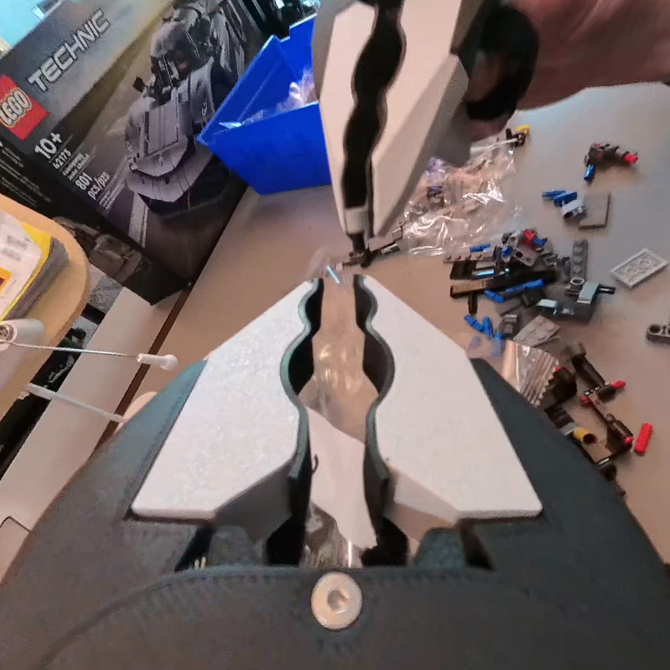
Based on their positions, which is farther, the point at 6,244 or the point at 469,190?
the point at 469,190

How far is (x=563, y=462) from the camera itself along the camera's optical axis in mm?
71

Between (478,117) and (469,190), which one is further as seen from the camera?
(469,190)

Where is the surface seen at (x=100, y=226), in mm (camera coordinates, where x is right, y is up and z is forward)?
(-253, 117, 432)

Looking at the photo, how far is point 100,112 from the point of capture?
0.414 m

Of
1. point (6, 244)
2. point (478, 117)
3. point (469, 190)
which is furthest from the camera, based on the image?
point (469, 190)

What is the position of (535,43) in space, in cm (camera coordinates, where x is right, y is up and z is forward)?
(7.9, 11.4, 15.2)

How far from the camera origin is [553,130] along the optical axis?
33.8cm

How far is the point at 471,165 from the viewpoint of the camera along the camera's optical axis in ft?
1.047

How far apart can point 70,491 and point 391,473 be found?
2.10 inches

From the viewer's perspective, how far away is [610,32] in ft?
0.621

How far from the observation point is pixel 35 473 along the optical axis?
0.467 metres

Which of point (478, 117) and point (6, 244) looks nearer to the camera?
point (478, 117)

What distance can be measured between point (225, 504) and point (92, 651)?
0.074 ft

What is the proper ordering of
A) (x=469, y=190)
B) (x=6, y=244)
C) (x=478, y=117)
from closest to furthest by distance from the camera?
(x=478, y=117) → (x=6, y=244) → (x=469, y=190)

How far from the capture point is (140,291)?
0.513 m

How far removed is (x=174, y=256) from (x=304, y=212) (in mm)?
171

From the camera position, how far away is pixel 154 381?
44.4cm

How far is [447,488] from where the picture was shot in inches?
2.62

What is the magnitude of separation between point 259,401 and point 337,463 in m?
0.184

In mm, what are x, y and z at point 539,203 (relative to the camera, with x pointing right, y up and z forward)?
(160, 103, 308)

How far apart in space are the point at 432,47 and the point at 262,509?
15.4 cm

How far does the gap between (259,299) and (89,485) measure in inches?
14.35
